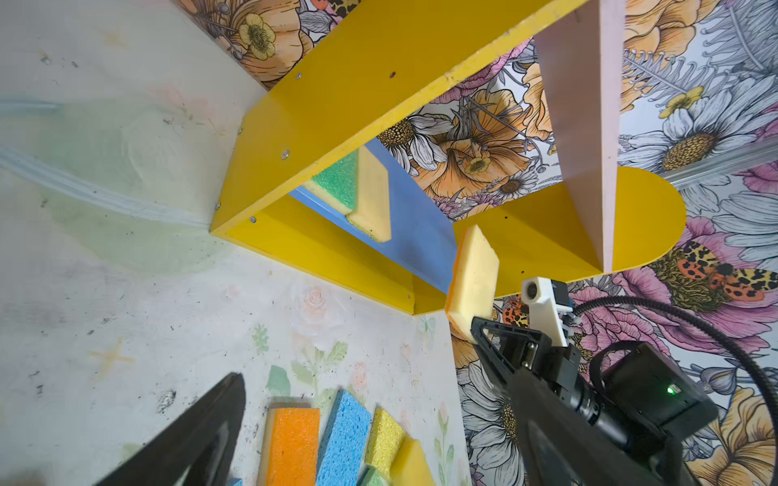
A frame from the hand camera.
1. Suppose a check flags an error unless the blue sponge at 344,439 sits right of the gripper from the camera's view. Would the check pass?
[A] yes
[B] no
[B]
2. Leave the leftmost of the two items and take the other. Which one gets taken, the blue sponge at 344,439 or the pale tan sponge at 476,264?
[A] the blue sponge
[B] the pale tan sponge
[B]
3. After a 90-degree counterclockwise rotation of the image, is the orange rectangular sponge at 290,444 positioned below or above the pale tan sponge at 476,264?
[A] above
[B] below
[B]
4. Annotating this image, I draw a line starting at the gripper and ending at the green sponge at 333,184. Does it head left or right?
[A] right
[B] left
[B]
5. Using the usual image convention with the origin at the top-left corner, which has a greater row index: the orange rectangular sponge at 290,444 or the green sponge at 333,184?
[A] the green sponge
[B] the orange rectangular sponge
[B]
